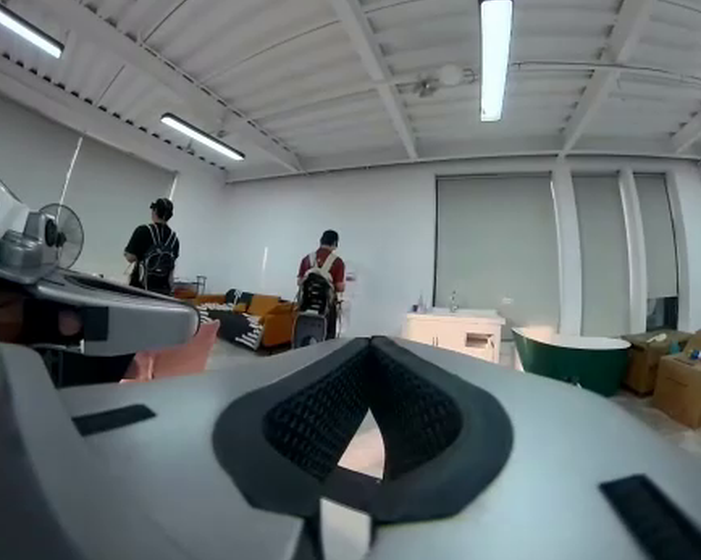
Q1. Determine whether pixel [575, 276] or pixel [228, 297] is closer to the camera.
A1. pixel [575, 276]

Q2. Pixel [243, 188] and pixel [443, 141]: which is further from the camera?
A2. pixel [243, 188]

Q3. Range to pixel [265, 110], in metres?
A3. 2.31 meters

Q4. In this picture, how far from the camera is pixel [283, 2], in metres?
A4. 0.96 meters

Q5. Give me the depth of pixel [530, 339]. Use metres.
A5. 1.94 meters

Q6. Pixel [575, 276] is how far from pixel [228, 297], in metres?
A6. 5.07 meters

